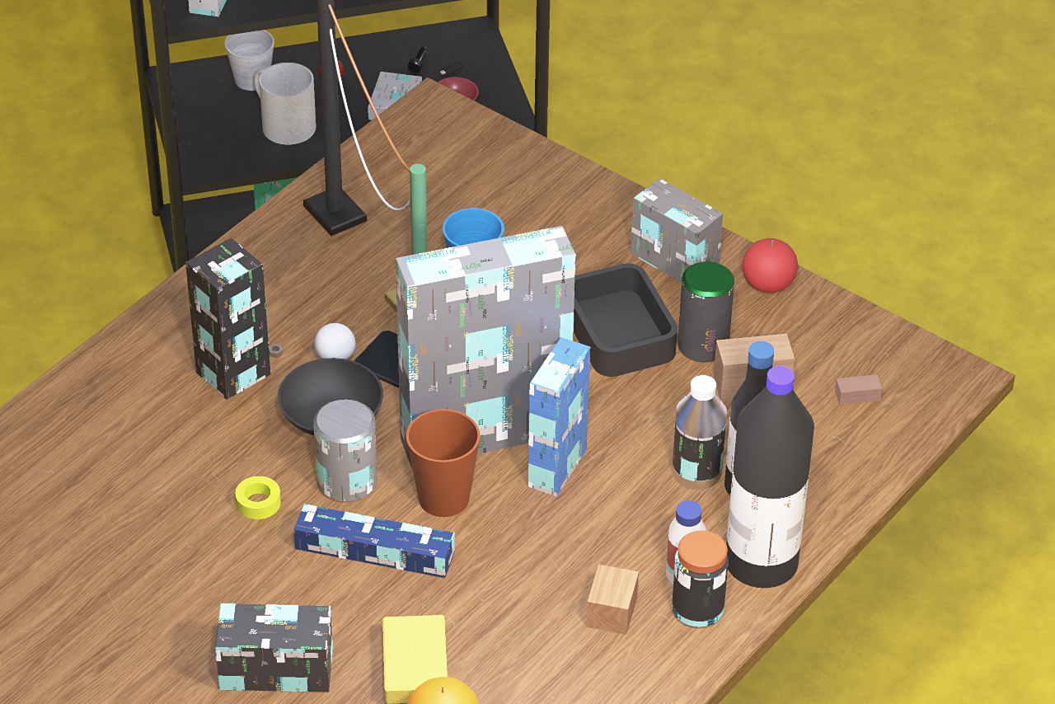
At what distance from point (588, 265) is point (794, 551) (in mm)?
600

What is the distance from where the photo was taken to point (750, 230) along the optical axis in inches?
196.57

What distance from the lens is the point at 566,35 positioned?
5384 mm

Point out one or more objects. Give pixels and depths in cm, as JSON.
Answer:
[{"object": "box", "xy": [374, 541], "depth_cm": 339.1}, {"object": "bowl", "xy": [326, 388], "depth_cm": 361.4}]

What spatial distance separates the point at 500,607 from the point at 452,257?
416mm

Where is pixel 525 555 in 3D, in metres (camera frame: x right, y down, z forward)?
(-0.002, 0.243, 3.426)

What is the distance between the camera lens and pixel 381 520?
11.204 ft

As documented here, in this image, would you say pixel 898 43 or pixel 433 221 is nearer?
pixel 433 221

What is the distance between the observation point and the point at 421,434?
3.45 meters

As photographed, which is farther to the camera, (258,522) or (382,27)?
(382,27)

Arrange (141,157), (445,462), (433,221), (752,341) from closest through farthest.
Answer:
(445,462)
(752,341)
(433,221)
(141,157)

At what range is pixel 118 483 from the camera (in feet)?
11.49

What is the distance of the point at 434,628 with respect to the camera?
10.825 feet

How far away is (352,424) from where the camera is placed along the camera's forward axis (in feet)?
11.24

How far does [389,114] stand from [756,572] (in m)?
0.99

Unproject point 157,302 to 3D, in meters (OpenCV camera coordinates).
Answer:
(-0.484, -0.065, 3.737)

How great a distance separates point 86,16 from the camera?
5.41 metres

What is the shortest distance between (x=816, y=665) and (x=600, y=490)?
2.981 ft
